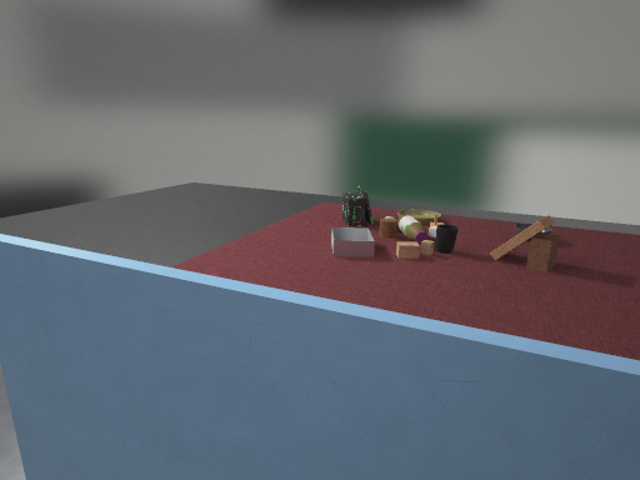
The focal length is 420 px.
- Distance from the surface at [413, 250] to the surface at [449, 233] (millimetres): 95
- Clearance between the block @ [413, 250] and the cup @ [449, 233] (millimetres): 54
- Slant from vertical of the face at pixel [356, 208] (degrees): 0
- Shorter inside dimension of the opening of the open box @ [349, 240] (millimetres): 85
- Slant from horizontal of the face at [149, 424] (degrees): 90
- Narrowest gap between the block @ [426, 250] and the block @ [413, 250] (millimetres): 10
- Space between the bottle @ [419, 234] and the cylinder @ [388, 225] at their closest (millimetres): 13
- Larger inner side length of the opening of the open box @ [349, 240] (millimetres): 110
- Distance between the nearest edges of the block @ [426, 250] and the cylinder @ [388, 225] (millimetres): 124
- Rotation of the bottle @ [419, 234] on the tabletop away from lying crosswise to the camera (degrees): 87
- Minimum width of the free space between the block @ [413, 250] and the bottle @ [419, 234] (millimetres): 46
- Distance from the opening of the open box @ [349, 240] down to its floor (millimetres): 34
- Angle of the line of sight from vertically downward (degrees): 74
